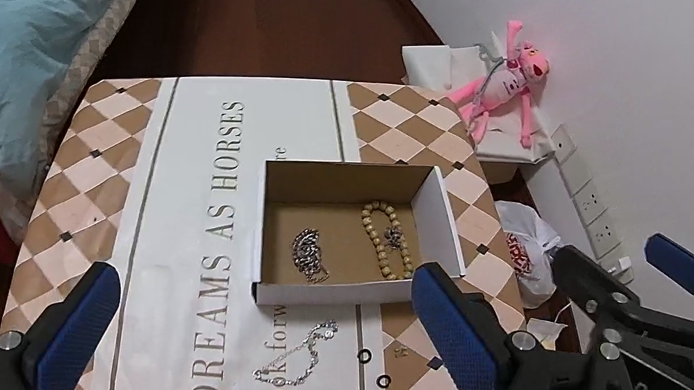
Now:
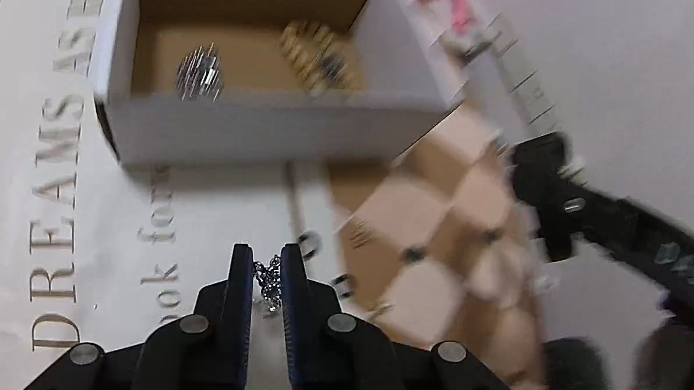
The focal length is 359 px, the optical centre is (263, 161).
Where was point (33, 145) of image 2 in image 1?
[197, 286]
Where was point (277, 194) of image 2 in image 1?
[350, 324]
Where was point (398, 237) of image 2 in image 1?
[425, 352]
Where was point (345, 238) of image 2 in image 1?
[389, 352]
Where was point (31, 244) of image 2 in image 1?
[195, 346]
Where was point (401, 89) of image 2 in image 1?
[437, 256]
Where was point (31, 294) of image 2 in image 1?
[193, 374]
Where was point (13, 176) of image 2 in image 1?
[183, 303]
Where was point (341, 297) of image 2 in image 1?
[382, 387]
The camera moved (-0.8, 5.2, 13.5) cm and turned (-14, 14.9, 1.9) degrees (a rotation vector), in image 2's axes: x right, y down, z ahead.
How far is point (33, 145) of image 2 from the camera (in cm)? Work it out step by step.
Same point in image 1: (197, 286)
Lens distortion: too large to triangulate
Estimated depth ~ 18.1 cm
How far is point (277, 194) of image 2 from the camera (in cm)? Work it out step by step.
Same point in image 1: (350, 324)
Lens distortion: too large to triangulate
Estimated depth ~ 20.5 cm
